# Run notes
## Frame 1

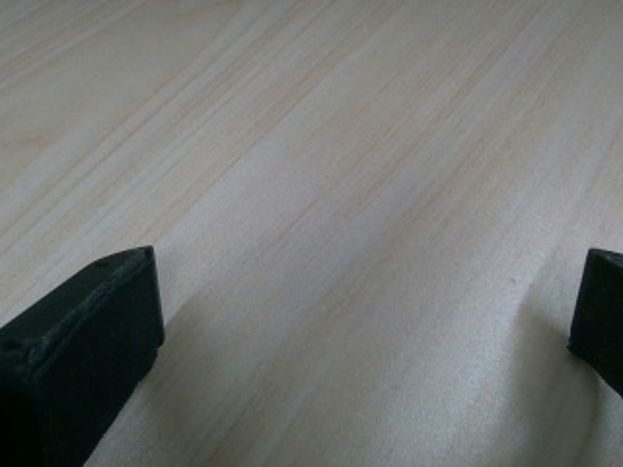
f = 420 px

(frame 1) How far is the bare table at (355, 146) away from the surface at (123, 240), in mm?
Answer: Approx. 67 millimeters
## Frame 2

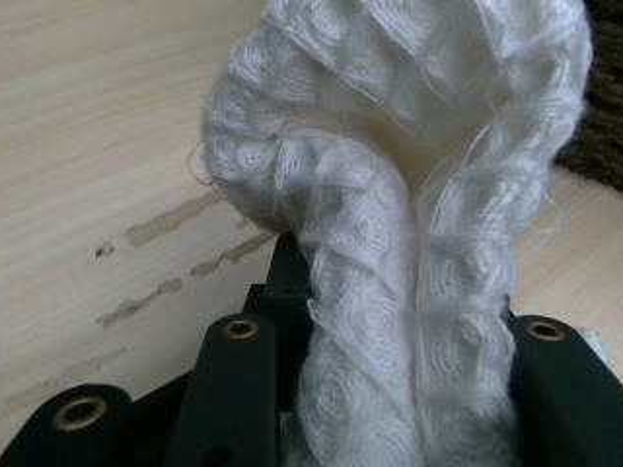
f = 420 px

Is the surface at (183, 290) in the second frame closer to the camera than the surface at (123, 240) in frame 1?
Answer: No
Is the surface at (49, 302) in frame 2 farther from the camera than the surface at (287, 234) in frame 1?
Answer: Yes
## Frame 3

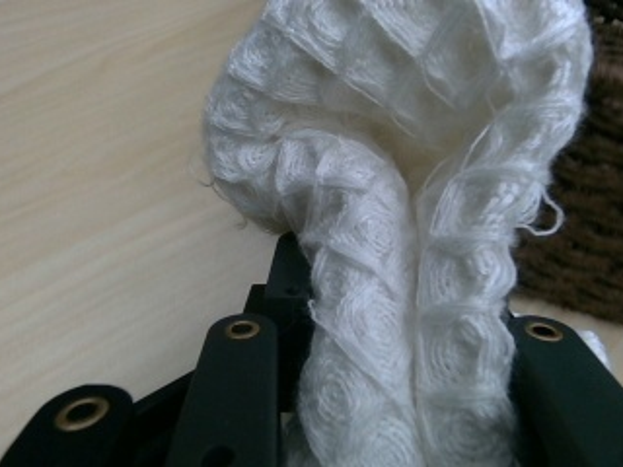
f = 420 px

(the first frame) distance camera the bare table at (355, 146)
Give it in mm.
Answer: Approx. 120 millimeters
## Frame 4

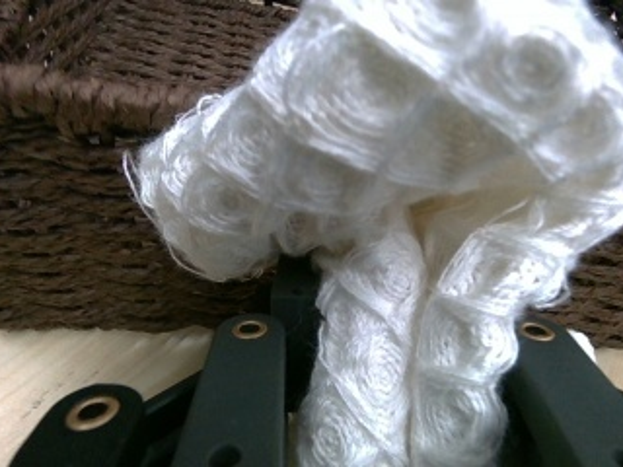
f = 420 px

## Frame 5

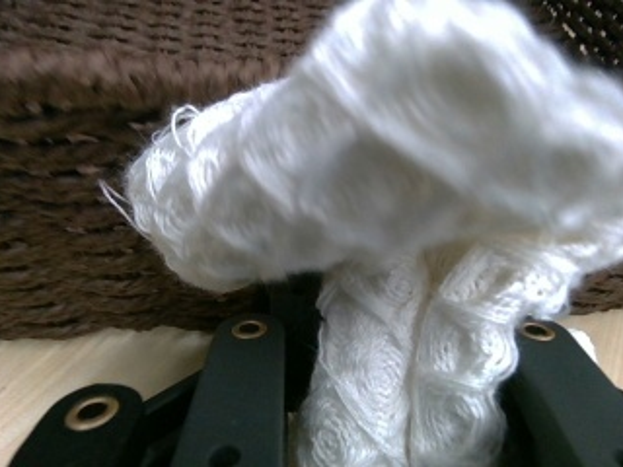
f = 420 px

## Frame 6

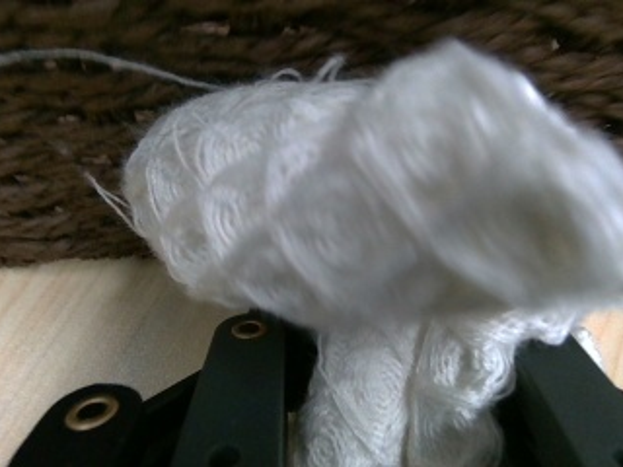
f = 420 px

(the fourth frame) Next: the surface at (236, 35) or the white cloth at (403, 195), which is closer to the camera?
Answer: The white cloth at (403, 195)
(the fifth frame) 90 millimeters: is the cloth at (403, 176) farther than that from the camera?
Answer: No
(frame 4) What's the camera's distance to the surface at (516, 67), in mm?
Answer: Approx. 49 millimeters
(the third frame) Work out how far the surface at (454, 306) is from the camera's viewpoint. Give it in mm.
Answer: Approx. 67 millimeters
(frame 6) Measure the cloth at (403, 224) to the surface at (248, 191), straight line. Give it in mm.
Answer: Approx. 23 millimeters
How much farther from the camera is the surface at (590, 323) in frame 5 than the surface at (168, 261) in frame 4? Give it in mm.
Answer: 51 millimeters
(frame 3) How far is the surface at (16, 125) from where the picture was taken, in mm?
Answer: Approx. 233 millimeters
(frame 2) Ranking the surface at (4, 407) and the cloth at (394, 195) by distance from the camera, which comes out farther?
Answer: The surface at (4, 407)
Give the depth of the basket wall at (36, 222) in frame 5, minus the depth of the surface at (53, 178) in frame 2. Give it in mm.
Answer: -52 millimeters
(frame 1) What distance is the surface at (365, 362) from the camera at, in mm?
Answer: Approx. 93 millimeters
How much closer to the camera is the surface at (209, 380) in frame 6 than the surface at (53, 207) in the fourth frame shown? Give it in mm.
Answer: 56 millimeters
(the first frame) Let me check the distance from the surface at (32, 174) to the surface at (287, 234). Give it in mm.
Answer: Approx. 74 millimeters
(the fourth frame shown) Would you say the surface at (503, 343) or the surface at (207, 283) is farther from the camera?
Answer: The surface at (207, 283)
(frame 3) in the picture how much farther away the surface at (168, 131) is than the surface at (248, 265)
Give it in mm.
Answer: Approx. 39 millimeters
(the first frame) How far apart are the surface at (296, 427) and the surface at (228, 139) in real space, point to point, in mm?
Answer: Approx. 79 millimeters
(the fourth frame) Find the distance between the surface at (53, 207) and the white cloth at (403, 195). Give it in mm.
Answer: Approx. 99 millimeters
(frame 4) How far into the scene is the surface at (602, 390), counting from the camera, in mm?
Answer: Approx. 59 millimeters
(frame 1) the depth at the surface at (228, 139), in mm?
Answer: Approx. 123 millimeters
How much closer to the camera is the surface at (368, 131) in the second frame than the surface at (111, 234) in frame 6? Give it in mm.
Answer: 32 millimeters
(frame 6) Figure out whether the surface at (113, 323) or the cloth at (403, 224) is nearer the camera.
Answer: The cloth at (403, 224)
